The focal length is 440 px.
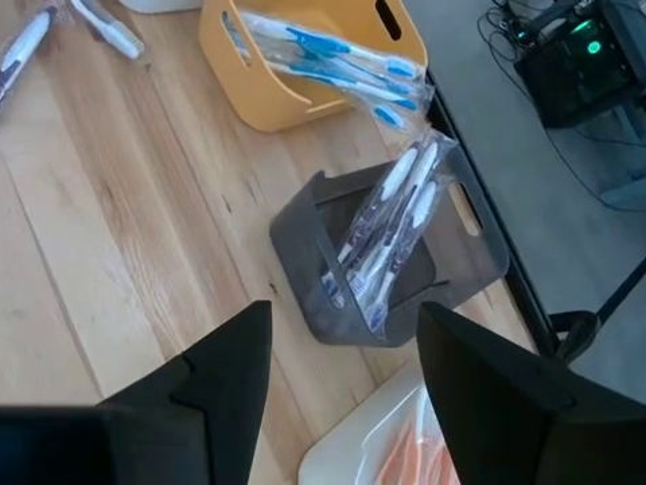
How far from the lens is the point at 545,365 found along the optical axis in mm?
72

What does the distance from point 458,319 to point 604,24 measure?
3.072 metres

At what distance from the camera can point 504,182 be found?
228.8 cm

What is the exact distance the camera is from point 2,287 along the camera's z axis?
0.254 m

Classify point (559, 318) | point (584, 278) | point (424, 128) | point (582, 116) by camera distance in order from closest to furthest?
point (424, 128) < point (559, 318) < point (584, 278) < point (582, 116)

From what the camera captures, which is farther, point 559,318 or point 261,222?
point 559,318

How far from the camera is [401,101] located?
0.401 metres

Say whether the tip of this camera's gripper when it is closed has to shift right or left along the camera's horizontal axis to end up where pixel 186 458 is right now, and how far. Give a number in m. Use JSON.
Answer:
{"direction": "left", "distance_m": 0.022}

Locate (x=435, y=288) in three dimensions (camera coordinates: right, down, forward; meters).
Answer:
(0.115, 0.048, 0.454)

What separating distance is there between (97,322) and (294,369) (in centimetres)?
15.1

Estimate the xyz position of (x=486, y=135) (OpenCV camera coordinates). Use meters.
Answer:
(0.860, -0.564, 2.333)

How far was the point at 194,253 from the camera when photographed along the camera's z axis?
0.330m

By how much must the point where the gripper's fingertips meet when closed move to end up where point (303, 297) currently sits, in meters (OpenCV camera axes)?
(-0.022, 0.026, 0.247)

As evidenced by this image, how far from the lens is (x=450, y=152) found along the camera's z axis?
416 mm

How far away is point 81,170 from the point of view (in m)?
0.300

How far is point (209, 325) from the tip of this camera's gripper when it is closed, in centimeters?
23.4

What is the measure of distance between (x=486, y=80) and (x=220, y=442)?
9.137 ft

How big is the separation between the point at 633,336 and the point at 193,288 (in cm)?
294.9

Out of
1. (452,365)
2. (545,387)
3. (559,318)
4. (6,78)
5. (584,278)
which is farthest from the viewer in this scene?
(584,278)

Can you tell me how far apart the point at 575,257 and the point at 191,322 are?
102.87 inches

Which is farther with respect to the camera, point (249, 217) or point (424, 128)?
point (424, 128)

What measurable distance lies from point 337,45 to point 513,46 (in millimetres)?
2917

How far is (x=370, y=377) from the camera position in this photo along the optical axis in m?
0.389

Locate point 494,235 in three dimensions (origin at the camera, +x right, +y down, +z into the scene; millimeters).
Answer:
(164, -7, 423)

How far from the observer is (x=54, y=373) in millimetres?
257

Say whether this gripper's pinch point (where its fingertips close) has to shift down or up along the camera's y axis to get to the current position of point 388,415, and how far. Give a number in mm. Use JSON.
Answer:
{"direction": "down", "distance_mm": 107}
